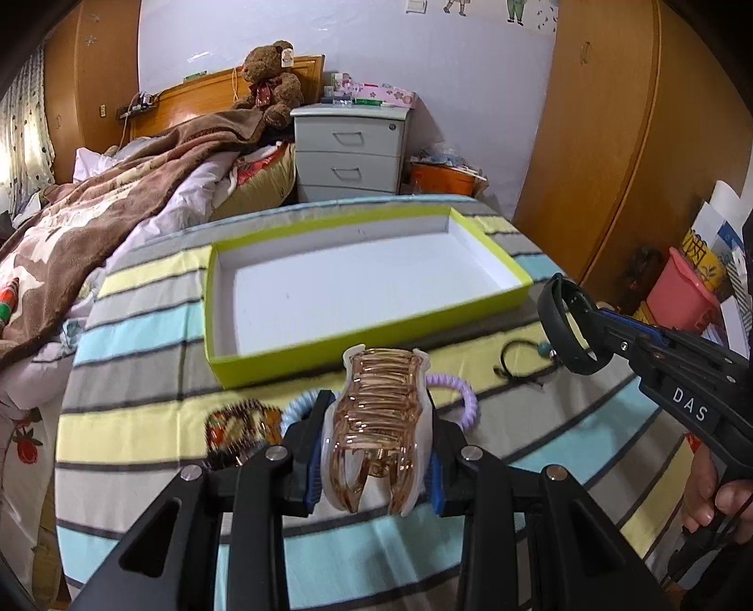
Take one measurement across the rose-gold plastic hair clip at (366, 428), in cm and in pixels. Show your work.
Real span ~ 3.3 cm
Opposite edges: (323, 425), (431, 434)
Apparent span = sqrt((431 - 323)**2 + (434 - 425)**2) = 108 px
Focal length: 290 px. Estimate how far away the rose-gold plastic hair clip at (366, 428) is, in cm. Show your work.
Depth = focal length * real span / apparent span = 290 * 3.3 / 108 = 8.9 cm
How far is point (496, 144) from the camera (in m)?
1.115
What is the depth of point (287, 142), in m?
0.916
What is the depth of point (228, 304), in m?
0.234
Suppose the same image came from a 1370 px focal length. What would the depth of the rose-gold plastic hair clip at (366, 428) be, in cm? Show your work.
Depth = focal length * real span / apparent span = 1370 * 3.3 / 108 = 41.9 cm
